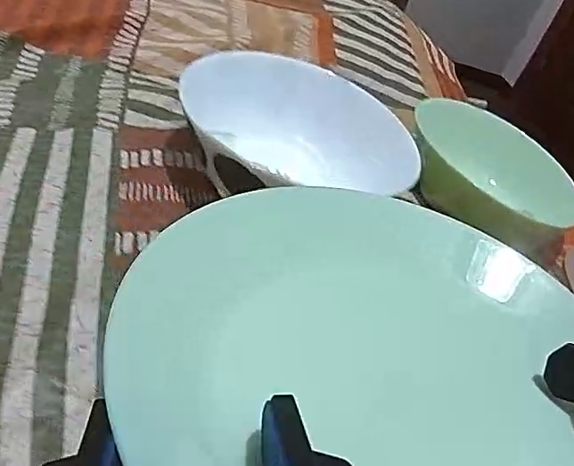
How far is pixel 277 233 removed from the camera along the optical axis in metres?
0.176

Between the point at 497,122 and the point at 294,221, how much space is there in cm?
31.4

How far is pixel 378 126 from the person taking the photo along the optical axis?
1.125 ft

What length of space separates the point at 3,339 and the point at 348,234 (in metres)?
0.140

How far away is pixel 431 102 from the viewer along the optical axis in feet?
1.313

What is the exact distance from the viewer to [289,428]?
102 mm

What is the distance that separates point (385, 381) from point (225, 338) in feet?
0.165

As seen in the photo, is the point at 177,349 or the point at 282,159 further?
the point at 282,159

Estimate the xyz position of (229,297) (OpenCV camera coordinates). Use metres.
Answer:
(-0.016, 0.018, 0.151)

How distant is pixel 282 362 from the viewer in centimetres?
14.6

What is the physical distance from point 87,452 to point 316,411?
0.067 m

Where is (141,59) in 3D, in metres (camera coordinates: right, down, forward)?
(-0.113, -0.142, 0.416)

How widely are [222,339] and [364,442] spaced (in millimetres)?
47

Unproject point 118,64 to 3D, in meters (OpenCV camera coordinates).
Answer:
(-0.129, -0.135, 0.403)

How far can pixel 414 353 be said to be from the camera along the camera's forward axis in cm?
16.7

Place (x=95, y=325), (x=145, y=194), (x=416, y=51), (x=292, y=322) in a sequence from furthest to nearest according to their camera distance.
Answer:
(x=416, y=51) → (x=145, y=194) → (x=95, y=325) → (x=292, y=322)

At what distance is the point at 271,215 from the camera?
0.589 ft

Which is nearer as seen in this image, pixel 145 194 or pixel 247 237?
pixel 247 237

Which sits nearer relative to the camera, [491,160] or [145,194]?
[145,194]

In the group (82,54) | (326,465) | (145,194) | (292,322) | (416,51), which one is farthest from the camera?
(416,51)

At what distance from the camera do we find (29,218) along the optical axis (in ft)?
0.803

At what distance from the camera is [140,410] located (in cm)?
10.8

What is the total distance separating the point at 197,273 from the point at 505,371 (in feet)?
0.354
